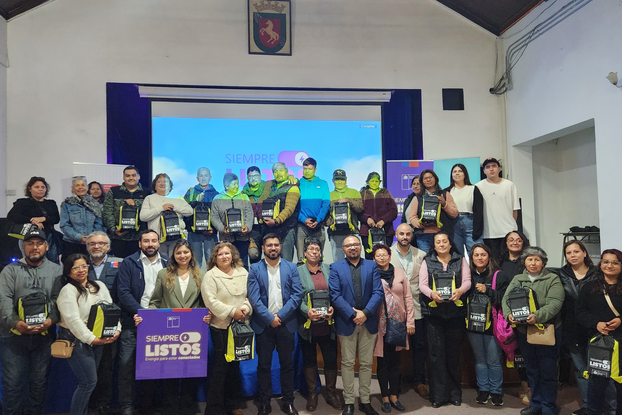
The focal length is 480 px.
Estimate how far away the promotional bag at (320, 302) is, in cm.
462.0
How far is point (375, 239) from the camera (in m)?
6.280
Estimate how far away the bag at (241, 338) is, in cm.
422.0
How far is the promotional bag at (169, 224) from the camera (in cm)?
556.0
